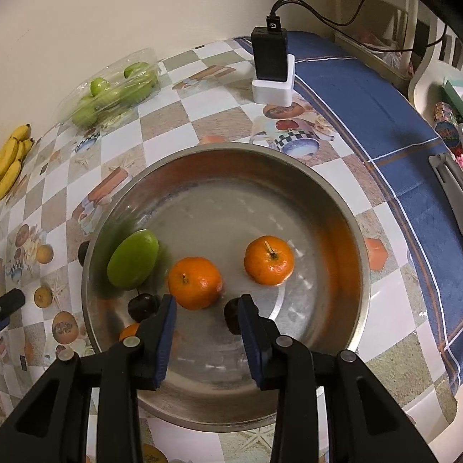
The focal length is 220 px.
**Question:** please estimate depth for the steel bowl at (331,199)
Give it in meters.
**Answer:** 0.143

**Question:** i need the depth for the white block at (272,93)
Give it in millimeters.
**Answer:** 206

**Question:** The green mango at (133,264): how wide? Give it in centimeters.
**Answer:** 3.8

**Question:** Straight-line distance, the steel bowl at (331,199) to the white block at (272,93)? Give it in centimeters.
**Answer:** 16.0

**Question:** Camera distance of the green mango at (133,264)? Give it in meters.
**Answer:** 0.174

